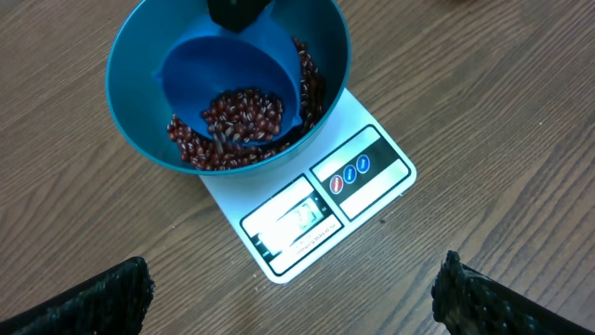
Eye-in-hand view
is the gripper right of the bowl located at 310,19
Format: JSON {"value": false}
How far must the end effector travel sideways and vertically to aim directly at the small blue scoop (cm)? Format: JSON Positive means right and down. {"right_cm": -4.6, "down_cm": -5.1}
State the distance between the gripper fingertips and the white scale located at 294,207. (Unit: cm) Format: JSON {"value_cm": 15.6}
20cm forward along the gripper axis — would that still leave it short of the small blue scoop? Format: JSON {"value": false}
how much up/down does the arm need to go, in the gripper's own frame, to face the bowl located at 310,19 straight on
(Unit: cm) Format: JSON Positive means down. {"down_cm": -7.3}
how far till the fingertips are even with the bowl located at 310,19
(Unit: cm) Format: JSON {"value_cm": 19.5}
